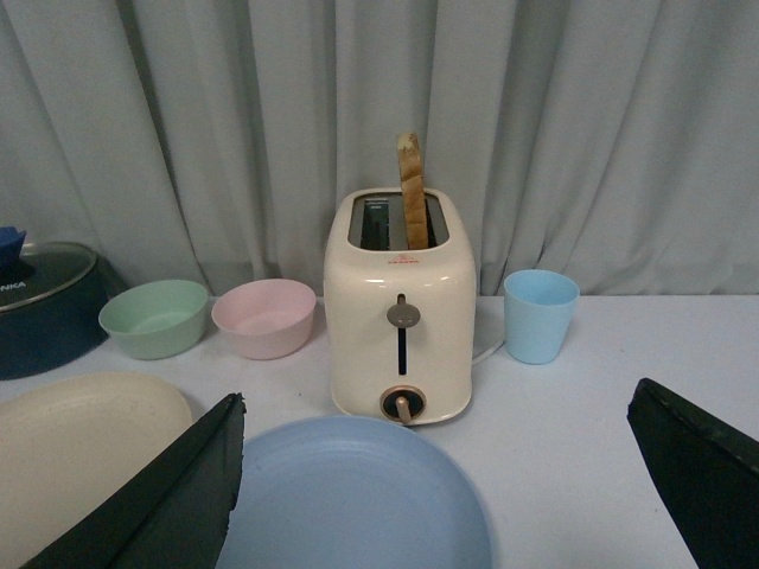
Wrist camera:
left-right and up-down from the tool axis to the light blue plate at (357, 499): Left by 3 centimetres; down by 25 centimetres
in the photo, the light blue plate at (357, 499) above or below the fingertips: Below
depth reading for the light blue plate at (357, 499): 37 centimetres
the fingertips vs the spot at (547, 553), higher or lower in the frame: Higher
